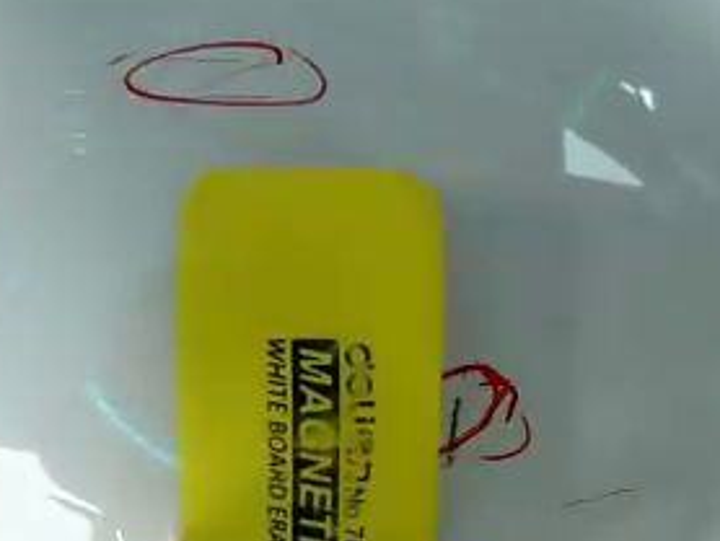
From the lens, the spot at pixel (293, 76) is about 5.5 inches away.
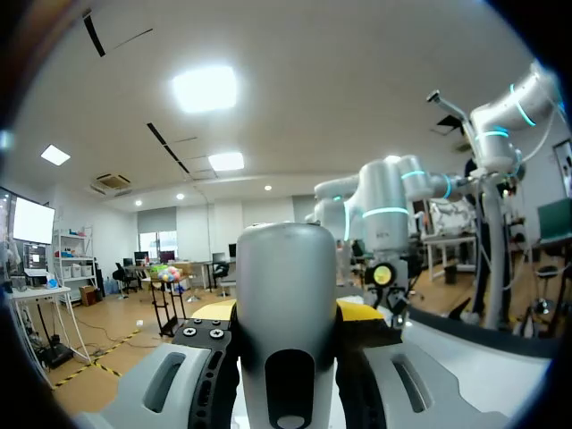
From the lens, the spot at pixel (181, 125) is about 76.2 inches away.
